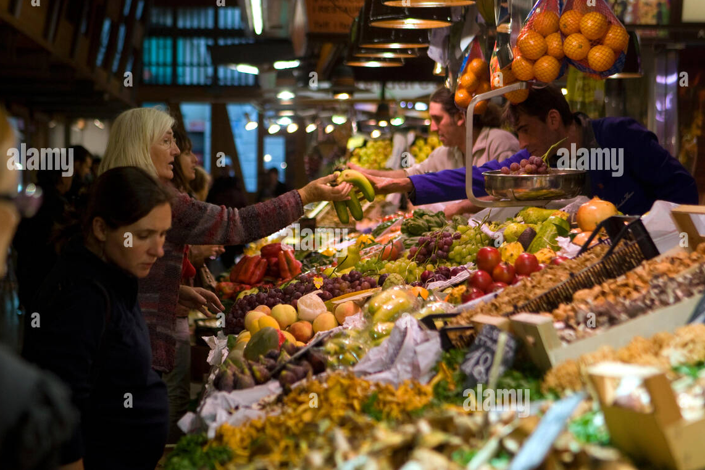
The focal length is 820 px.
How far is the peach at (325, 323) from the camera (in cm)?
369.3
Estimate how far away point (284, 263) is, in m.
5.512
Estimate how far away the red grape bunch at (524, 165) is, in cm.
373.4
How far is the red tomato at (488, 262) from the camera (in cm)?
333.4
